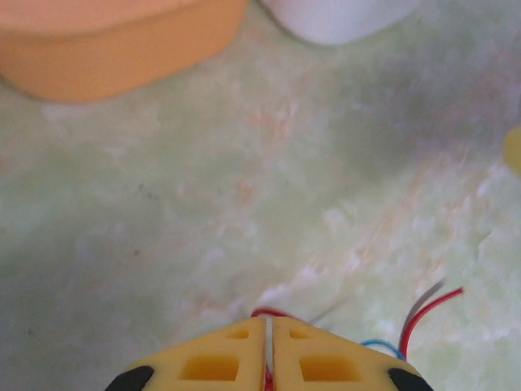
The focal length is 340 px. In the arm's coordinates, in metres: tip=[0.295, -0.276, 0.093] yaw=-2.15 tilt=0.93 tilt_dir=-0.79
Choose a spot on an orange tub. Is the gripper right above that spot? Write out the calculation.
Orange tub: pixel (67, 51)
Where the gripper would land: (225, 325)
Gap right in the image ~ -0.079 m
Gap up in the image ~ 0.097 m
Image right, in the arm's axes = (cos(yaw), sin(yaw)) = (cos(-2.15), sin(-2.15)) = (-0.547, -0.837)
Image up, in the arm's axes = (-sin(yaw), cos(yaw)) = (0.837, -0.547)
Move = gap right * image right + gap up * image up = -0.079 * (-0.547, -0.837) + 0.097 * (0.837, -0.547) = (0.124, 0.013) m
New position = tip + move = (0.295, -0.276) + (0.124, 0.013) = (0.419, -0.263) m
Length of the move = sqrt(0.124**2 + 0.013**2) = 0.125 m
Lined up (within 0.02 m)? 0.125 >= 0.02, so no
